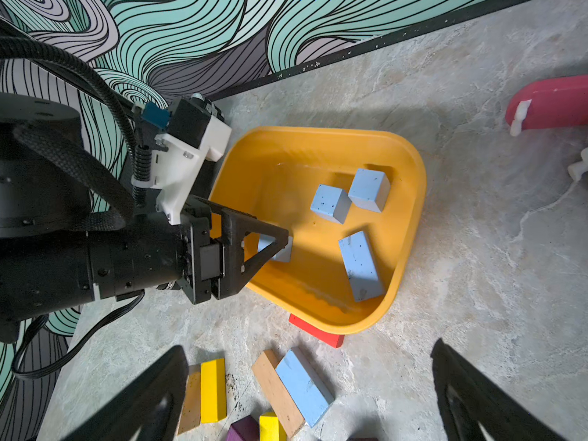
**Question:** How far apart are the long blue brick at pixel 360,267 and the wooden brick at pixel 276,390 in real space, point to point? Tell me briefly.
**Answer:** Roughly 14.8 cm.

**Question:** The wooden brick at pixel 276,390 and the point at 265,142: which one is nearer to the camera? Tell me briefly.
**Answer:** Going with the wooden brick at pixel 276,390.

**Question:** Of the long blue brick at pixel 360,267 and the point at 22,128, which one is farther from the camera? Tell me briefly.
**Answer:** The long blue brick at pixel 360,267 is the farther one.

**Question:** how far the point at 22,128 from the point at 128,355
Tell me briefly.
**Answer:** It comes to 43.8 cm.

